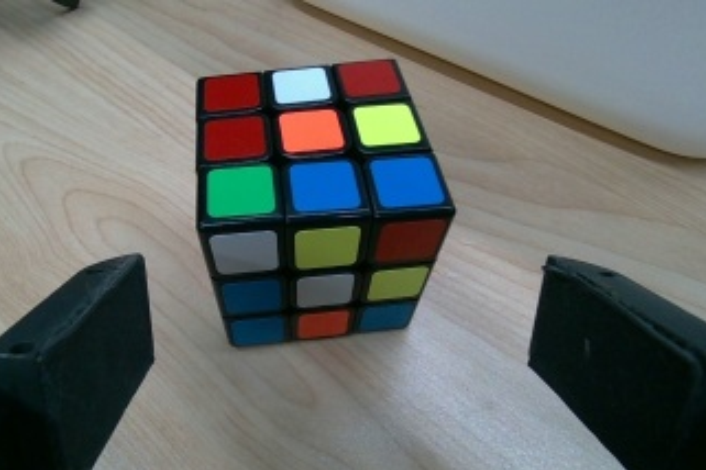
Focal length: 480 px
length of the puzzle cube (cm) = 7.6
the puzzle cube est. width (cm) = 5.4
